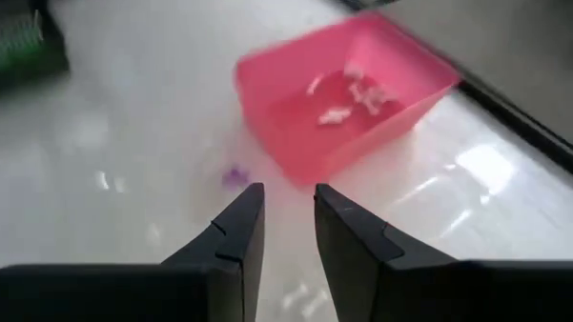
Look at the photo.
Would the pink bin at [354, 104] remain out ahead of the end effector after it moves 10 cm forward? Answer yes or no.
yes
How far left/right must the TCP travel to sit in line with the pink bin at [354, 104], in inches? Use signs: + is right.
3.4
